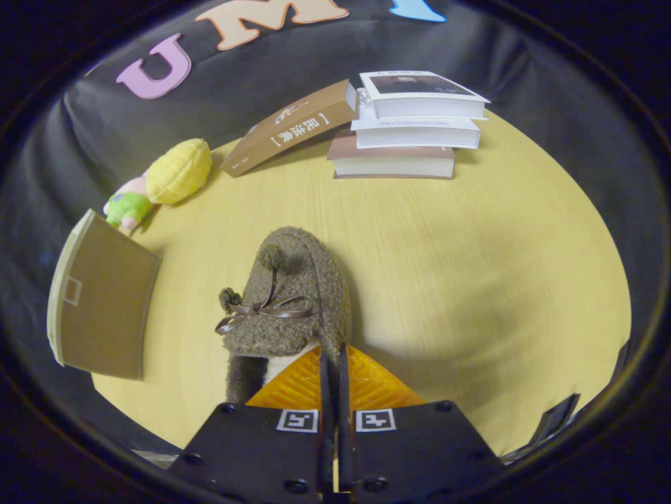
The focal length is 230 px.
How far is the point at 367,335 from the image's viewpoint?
0.649 feet

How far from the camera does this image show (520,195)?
8.70 inches

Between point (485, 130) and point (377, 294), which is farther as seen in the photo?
point (485, 130)

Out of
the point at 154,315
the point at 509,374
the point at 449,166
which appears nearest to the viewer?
the point at 509,374

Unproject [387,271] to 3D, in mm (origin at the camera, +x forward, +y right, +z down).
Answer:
(223, 52, 22)

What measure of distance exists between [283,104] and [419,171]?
0.526 metres

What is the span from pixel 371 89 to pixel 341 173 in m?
0.144

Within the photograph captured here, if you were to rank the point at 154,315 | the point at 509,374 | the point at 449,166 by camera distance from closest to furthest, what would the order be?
the point at 509,374, the point at 449,166, the point at 154,315

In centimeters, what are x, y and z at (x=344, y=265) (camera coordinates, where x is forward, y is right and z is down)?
(24.0, 1.0, 1.6)

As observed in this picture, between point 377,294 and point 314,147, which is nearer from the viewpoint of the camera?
point 377,294

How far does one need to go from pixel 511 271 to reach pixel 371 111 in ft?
0.916

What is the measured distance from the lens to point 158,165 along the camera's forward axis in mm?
343

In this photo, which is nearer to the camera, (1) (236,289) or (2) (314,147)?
(1) (236,289)

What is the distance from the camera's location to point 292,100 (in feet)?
1.689

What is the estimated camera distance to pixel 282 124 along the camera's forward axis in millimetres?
289

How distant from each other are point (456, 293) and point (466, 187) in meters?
0.159

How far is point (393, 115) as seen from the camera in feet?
0.742

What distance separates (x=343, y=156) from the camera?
272 mm

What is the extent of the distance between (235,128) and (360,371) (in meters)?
0.782

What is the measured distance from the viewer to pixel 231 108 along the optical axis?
50.9 cm

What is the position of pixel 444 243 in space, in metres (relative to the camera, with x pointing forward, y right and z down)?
(0.221, 0.114, -0.011)

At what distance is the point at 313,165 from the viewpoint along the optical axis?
33.8cm

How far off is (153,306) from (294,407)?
0.373m
